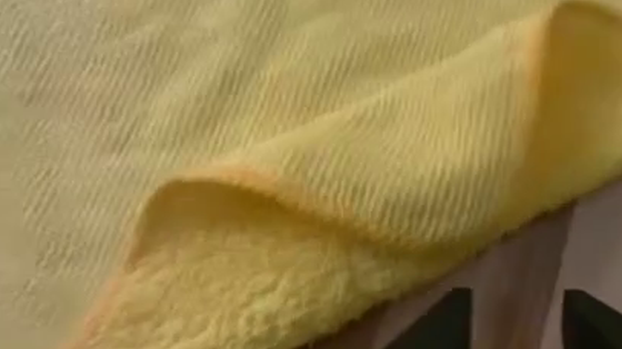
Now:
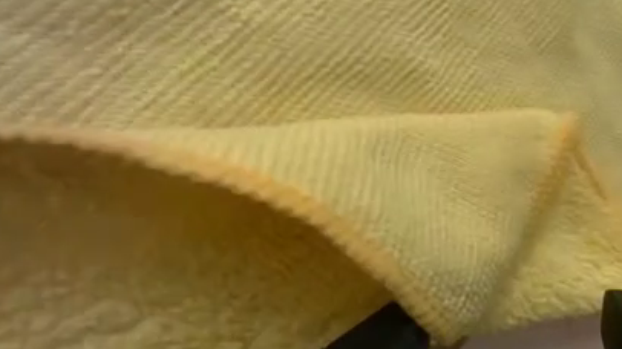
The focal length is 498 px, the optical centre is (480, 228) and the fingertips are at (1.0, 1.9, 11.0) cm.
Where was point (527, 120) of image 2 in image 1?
[499, 36]
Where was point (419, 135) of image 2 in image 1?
[404, 94]
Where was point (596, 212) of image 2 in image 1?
out of view
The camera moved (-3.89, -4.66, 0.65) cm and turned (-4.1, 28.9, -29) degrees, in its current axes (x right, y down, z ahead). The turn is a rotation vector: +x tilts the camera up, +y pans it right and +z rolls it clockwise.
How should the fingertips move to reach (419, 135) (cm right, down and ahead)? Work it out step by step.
Match in image 1: (404, 94)
Lens distortion: small
Without the rotation = (404, 94) rotated by (4.1, -28.9, 29) degrees = (218, -71)
Parallax in y = -71 − 135 = -206 px
Pixels from centre = -71 − 228 = -299 px
Depth = (focal length × move down − pixels from centre × move ahead) / parallax = (498 × (-4.66) − (-299) × 0.65) / (-206) = (-2320.68 − (-194.35)) / (-206) = -2126.33 / (-206) = 10.3 cm
Right of the camera = (x − centre x) × depth / focal length = (419 − 480) × 10.3 / 498 = -1.3 cm
Down from the camera = (y − centre y) × depth / focal length = (135 − 228) × 10.3 / 498 = -1.9 cm
Offset = (right, down, depth) − fingertips = (-1.3, -1.9, 10.3) − (1.0, 1.9, 11.0) = (-2.3, -3.8, -0.7) cm
Is that point where the fingertips would close? no
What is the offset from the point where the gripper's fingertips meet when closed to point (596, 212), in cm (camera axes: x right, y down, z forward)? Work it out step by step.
Match in image 1: out of view, so can't triangulate
Estimated depth ≈ 14.8 cm
Right of the camera = (x − centre x) × depth / focal length = (596 − 480) × 14.8 / 498 = 3.4 cm
Down from the camera = (y − centre y) × depth / focal length = (212 − 228) × 14.8 / 498 = -0.5 cm
Offset = (right, down, depth) − fingertips = (3.4, -0.5, 14.8) − (1.0, 1.9, 11.0) = (2.4, -2.4, 3.8) cm
Is that point where the fingertips would close? no
